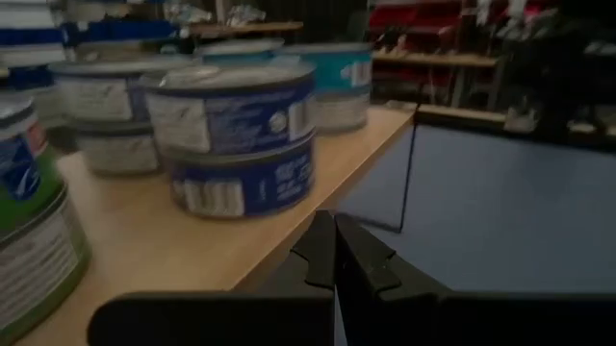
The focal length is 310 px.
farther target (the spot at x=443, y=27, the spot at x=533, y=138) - The spot at x=443, y=27
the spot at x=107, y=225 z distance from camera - 15 centimeters
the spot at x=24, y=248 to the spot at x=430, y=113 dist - 80 centimeters
